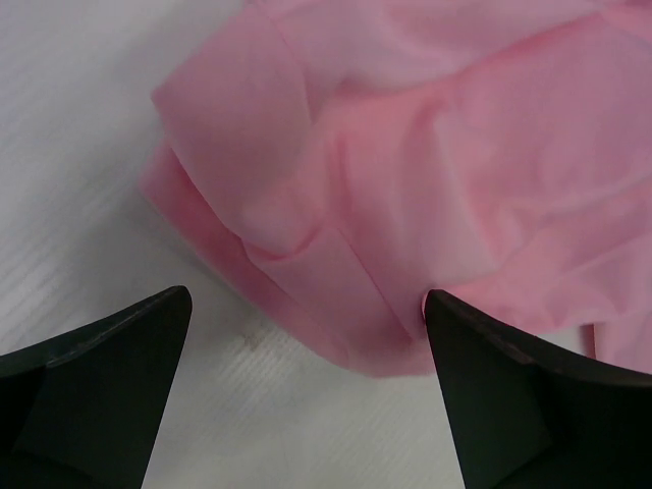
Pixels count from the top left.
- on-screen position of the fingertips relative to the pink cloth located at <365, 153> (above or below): below
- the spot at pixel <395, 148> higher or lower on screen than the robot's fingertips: higher
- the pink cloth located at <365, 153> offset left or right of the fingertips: 0.023 metres right
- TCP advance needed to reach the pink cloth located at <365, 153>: 0.052 metres
